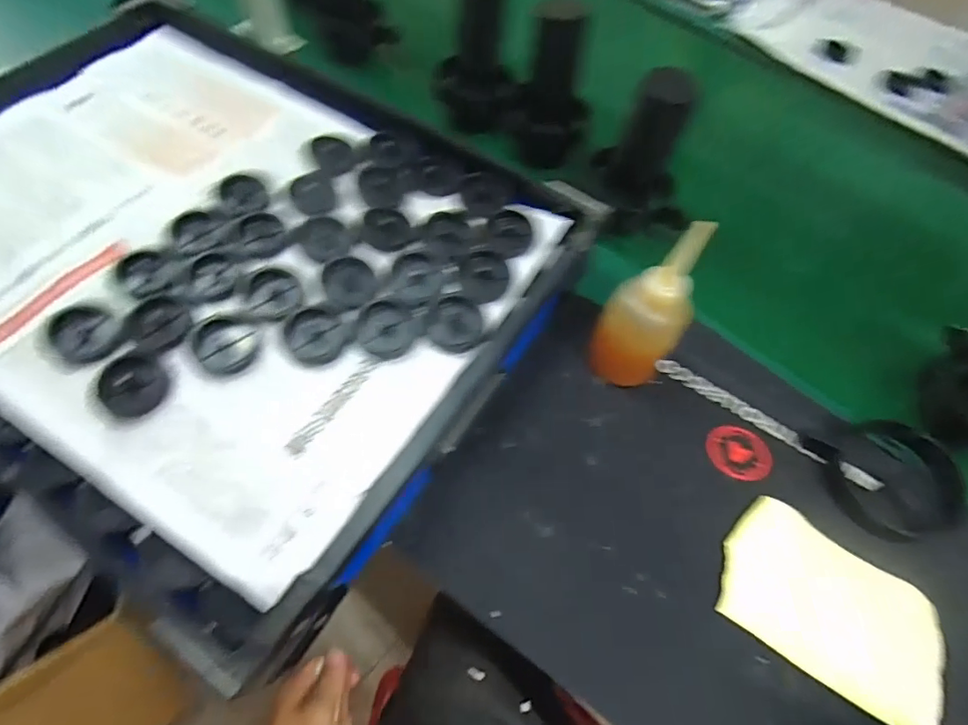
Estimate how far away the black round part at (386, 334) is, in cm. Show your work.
Opposite edges: (355, 332), (416, 332)
True size ≈ 4.8 cm
Size in the image = 416 - 355 = 61 px
Focal length ≈ 500 px
Depth = focal length * true size / size in the image = 500 * 4.8 / 61 = 39.3 cm
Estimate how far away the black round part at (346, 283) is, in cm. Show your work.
Opposite edges: (321, 282), (377, 282)
True size ≈ 4.7 cm
Size in the image = 377 - 321 = 56 px
Depth = focal length * true size / size in the image = 500 * 4.7 / 56 = 42.0 cm
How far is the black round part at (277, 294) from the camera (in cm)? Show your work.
Opposite edges: (245, 293), (303, 293)
True size ≈ 4.8 cm
Size in the image = 303 - 245 = 58 px
Depth = focal length * true size / size in the image = 500 * 4.8 / 58 = 41.4 cm
